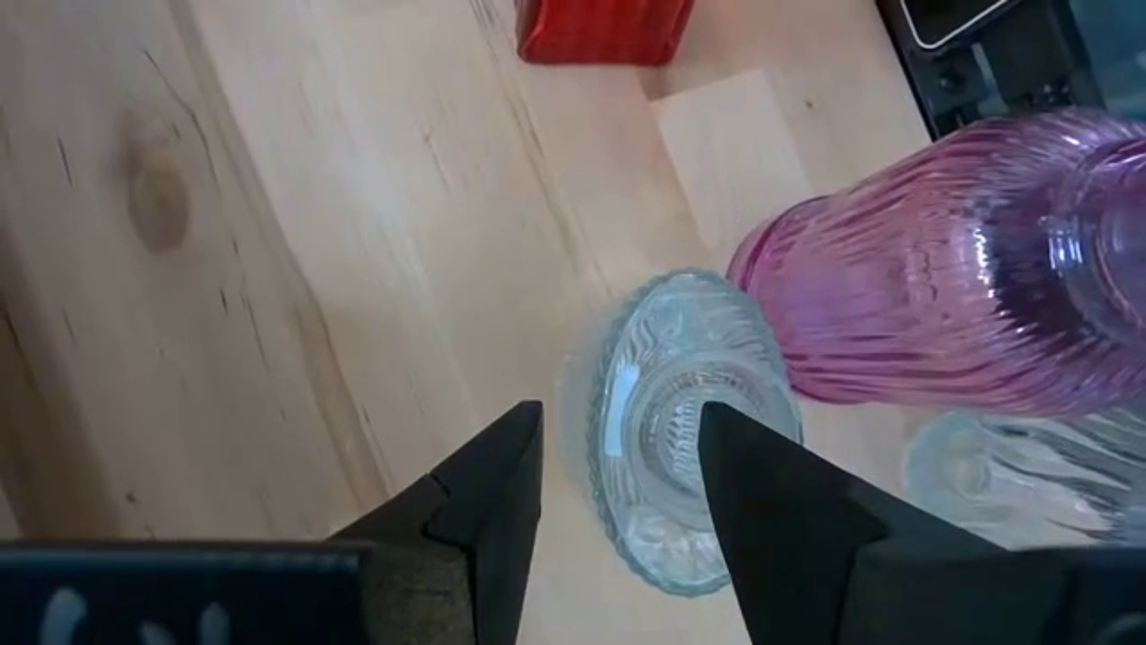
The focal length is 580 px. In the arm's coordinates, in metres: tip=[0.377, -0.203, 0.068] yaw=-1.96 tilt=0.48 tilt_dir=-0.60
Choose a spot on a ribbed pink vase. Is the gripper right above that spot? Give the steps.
Ribbed pink vase: pixel (944, 283)
Going straight down, the gripper lands at: (625, 427)
Gap right in the image ≈ 0.058 m
Gap up in the image ≈ 0.026 m
Image right, in the arm's axes = (cos(yaw), sin(yaw)) = (cos(-1.96), sin(-1.96)) = (-0.379, -0.925)
Image up, in the arm's axes = (-sin(yaw), cos(yaw)) = (0.925, -0.379)
Move = gap right · image right + gap up · image up = 0.058 · (-0.379, -0.925) + 0.026 · (0.925, -0.379) = (0.002, -0.064) m
Target = tip + move = (0.377, -0.203) + (0.002, -0.064) = (0.379, -0.267) m
Distance to move = √(0.002² + (-0.064)²) = 0.064 m
Lined up (within 0.02 m)? 0.064 ≥ 0.02, so no
